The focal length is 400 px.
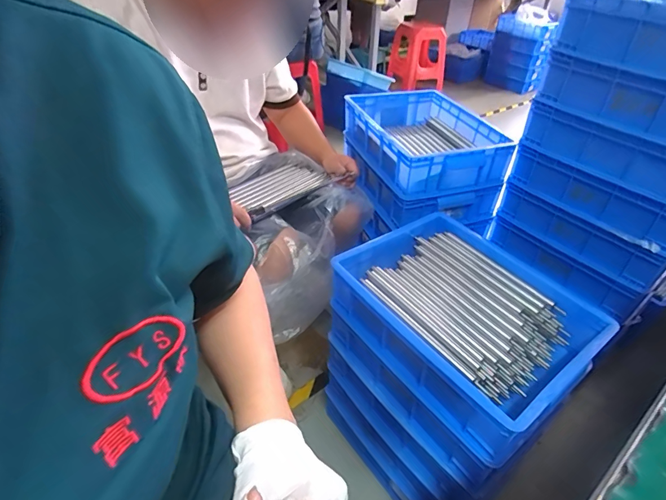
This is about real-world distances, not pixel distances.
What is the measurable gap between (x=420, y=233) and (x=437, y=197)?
144mm

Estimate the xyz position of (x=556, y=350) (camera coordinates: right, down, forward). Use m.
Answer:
(0.395, 0.176, 0.664)

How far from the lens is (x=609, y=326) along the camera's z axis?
0.599m

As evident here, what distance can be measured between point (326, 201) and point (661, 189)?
2.203 ft

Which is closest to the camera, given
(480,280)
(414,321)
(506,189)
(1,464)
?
(1,464)

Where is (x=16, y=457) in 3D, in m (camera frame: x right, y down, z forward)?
(-0.121, 0.080, 0.163)

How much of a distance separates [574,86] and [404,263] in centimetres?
49.6

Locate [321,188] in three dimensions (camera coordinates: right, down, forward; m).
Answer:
(-0.024, -0.143, 0.922)

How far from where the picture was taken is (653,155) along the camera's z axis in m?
0.705

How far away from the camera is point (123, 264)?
190 mm

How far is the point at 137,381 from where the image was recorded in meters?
0.194

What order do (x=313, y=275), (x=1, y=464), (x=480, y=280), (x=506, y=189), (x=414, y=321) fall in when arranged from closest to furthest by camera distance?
(x=1, y=464) < (x=414, y=321) < (x=480, y=280) < (x=313, y=275) < (x=506, y=189)

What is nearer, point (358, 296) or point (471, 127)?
point (358, 296)

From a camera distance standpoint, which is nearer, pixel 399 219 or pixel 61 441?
pixel 61 441

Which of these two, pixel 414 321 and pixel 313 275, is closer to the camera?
pixel 414 321

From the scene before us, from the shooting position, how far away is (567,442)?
946 millimetres

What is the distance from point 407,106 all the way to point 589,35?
0.517 metres

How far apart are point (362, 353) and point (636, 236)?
618 mm

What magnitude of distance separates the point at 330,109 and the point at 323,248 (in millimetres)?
1689

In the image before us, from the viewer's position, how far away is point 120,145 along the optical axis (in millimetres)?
193

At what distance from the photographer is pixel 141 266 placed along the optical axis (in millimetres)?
194

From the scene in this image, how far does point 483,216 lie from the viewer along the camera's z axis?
1.012 metres

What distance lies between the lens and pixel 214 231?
234mm
